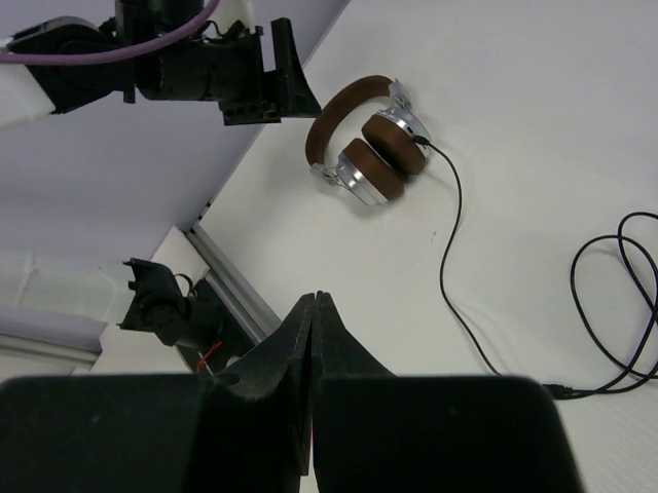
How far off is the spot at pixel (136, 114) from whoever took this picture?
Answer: 66.0 cm
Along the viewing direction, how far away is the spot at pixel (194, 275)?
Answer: 66.6 cm
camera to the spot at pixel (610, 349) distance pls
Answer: 29.4 cm
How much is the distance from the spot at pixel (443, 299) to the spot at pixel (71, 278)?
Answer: 38.3 cm
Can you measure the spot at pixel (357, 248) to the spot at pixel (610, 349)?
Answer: 26.7 cm
